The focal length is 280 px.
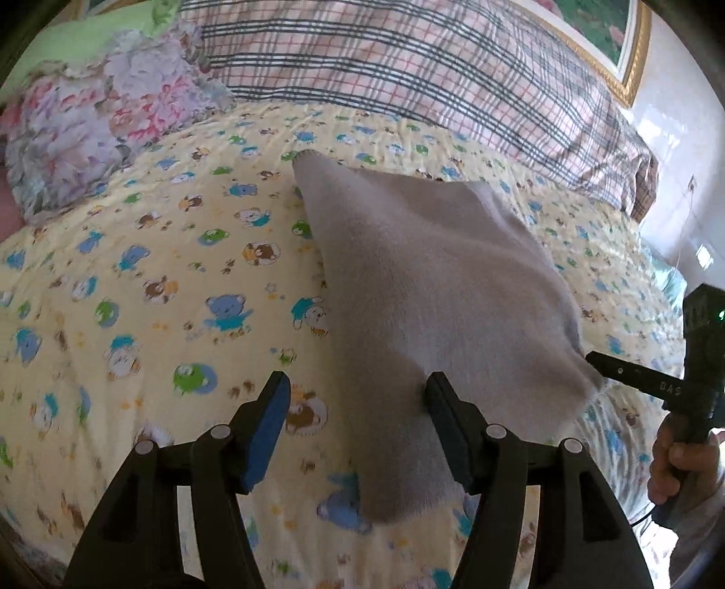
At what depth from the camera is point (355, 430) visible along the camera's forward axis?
0.118 metres

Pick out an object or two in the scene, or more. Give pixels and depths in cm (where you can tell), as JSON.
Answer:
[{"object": "floral cushion", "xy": [91, 118]}, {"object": "beige fleece garment", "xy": [434, 290], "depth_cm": 14.0}, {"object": "plaid blanket", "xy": [408, 68], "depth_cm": 37.8}, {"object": "yellow bedsheet", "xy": [150, 281], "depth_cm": 17.4}]

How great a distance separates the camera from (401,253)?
0.149 meters

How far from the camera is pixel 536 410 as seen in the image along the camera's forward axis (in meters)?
0.129

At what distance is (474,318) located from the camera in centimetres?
13.9

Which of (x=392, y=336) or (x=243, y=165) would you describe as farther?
(x=243, y=165)

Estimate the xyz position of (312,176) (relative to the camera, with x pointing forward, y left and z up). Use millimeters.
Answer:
(223, 38, 111)

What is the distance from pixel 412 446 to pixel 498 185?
47.0cm

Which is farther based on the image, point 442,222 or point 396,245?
point 442,222

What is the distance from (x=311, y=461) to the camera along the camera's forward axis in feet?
0.417

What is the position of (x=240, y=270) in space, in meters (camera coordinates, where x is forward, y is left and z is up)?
(0.203, 0.090, 0.027)

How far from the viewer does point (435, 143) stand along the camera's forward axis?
42.0 centimetres

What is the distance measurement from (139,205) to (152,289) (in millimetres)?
142

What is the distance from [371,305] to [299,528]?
0.120 metres

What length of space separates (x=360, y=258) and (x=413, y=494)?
0.120m

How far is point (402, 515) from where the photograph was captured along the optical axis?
95 mm

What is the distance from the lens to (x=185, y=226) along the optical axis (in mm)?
221

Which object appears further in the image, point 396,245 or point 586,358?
point 586,358
